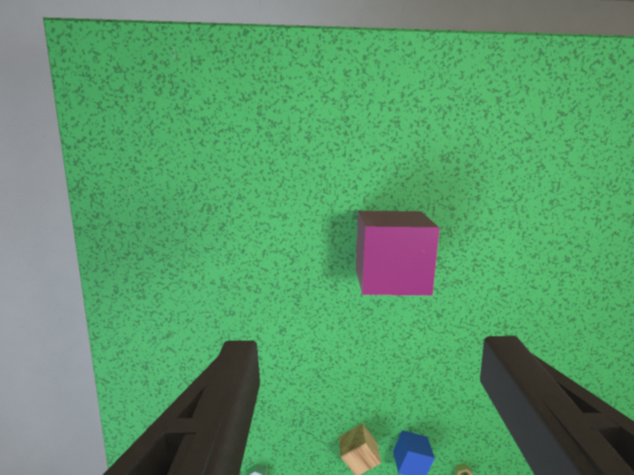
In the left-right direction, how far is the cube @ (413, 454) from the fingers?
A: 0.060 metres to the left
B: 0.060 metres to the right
B
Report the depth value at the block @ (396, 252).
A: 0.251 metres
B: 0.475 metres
A
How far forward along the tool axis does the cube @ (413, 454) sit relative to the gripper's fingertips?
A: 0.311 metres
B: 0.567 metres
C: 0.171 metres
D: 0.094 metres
C
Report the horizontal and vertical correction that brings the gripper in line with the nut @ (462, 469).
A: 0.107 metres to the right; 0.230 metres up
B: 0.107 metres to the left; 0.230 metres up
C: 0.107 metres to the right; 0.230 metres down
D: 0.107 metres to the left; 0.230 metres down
C
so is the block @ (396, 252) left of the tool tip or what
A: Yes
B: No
B
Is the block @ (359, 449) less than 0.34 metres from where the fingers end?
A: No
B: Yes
B
